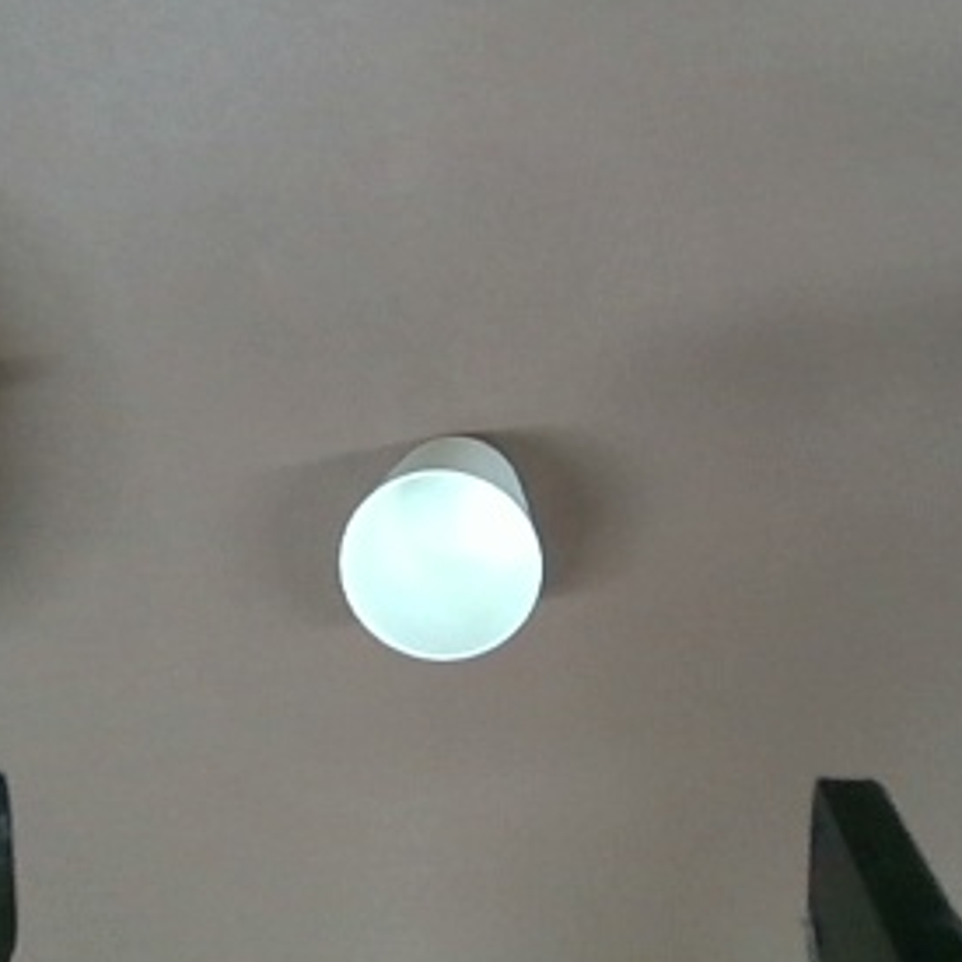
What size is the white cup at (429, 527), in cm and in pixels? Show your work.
Real size: about 7.9 cm
Edge pixels: (406, 458), (472, 657)
Size in pixels = sqrt((472 - 406)^2 + (657 - 458)^2) = 210 px
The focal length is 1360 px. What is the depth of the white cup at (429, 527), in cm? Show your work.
Distance = focal length * real size / size in pixels = 1360 * 7.9 / 210 = 51.2 cm
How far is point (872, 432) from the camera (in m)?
0.583
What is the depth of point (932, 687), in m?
0.606
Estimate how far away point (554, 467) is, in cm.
59.4
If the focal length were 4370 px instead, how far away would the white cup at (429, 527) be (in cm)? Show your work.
Distance = focal length * real size / size in pixels = 4370 * 7.9 / 210 = 164.4 cm
